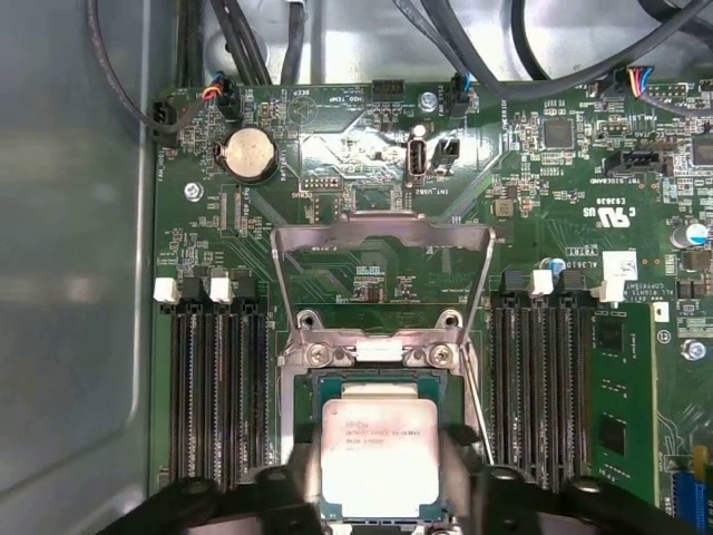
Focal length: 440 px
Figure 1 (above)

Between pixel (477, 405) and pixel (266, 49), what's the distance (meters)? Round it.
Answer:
~0.18 metres
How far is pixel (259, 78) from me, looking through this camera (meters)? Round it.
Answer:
~0.19 metres
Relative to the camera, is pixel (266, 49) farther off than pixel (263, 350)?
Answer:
Yes
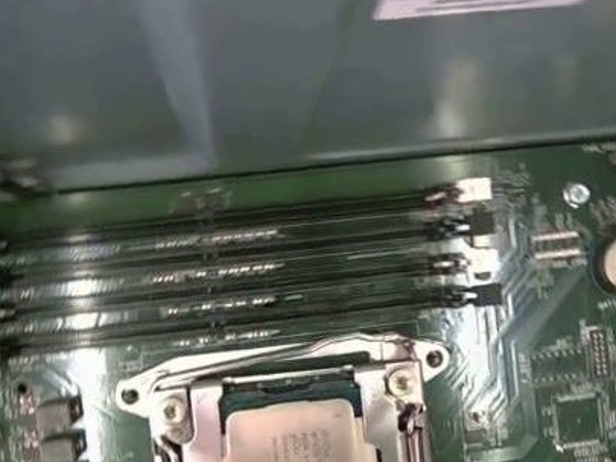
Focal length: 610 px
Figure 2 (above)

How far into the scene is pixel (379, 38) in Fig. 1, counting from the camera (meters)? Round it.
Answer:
~0.19 metres
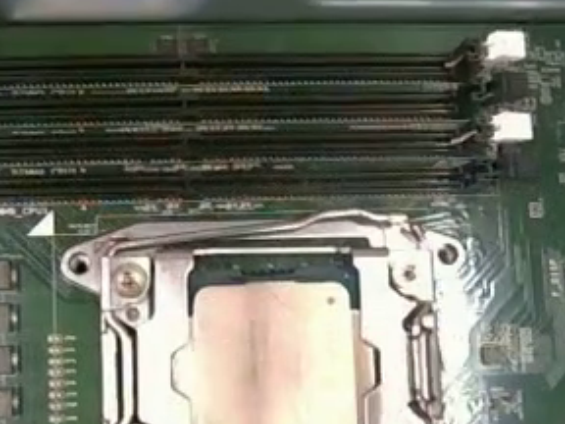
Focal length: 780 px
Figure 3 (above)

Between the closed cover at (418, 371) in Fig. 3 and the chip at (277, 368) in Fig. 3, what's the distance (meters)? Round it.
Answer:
~0.04 metres
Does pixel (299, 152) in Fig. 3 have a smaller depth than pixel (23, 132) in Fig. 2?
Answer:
No
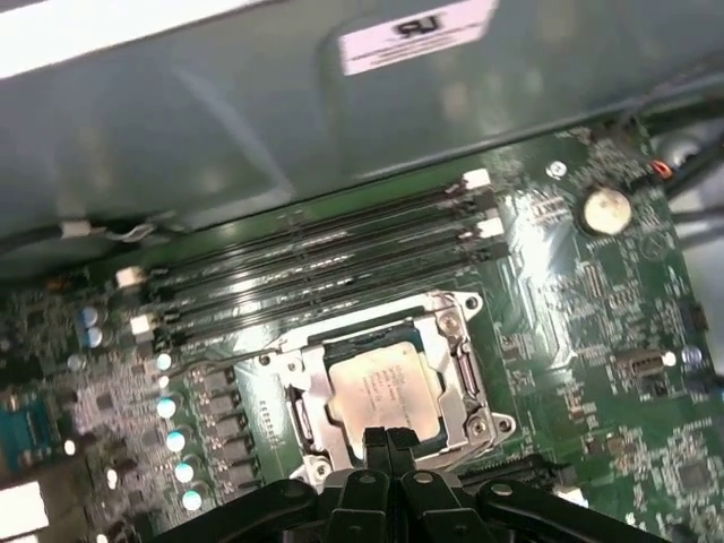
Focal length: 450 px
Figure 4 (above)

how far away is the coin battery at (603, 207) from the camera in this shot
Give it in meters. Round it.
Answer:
~0.19 metres
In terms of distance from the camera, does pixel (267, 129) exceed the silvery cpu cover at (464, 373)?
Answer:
No
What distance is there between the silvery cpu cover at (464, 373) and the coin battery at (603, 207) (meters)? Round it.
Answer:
~0.09 metres
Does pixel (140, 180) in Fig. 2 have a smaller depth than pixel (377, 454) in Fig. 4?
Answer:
No
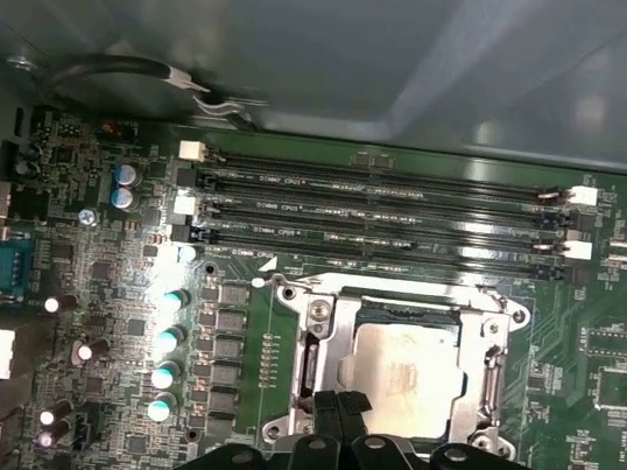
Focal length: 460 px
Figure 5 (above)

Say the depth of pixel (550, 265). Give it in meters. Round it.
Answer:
~0.18 metres
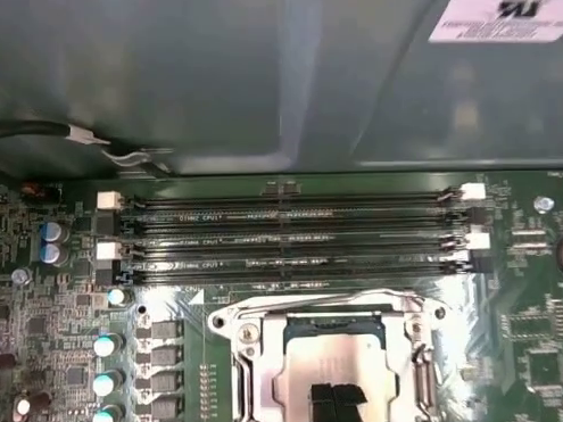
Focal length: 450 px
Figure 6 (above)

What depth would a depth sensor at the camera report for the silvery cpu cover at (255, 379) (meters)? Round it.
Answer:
~0.18 metres
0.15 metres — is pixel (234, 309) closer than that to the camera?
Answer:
No
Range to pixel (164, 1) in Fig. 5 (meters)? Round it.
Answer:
~0.10 metres
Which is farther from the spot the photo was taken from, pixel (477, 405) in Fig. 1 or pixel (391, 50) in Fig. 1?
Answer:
Pixel (391, 50) in Fig. 1
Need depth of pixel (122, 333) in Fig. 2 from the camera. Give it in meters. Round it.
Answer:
~0.18 metres
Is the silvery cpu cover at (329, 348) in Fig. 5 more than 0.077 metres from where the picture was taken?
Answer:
Yes
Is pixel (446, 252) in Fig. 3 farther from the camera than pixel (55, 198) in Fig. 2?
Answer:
Yes
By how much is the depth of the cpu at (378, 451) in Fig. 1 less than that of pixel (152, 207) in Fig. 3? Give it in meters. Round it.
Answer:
0.03 metres
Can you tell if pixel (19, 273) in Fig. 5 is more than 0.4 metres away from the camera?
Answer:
No
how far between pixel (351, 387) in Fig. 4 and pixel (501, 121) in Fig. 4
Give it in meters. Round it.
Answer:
~0.12 metres
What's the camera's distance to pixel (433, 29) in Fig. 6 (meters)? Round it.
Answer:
~0.10 metres
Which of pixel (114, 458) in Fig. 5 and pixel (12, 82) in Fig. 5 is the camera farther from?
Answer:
Pixel (114, 458) in Fig. 5
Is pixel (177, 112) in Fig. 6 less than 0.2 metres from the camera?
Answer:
Yes
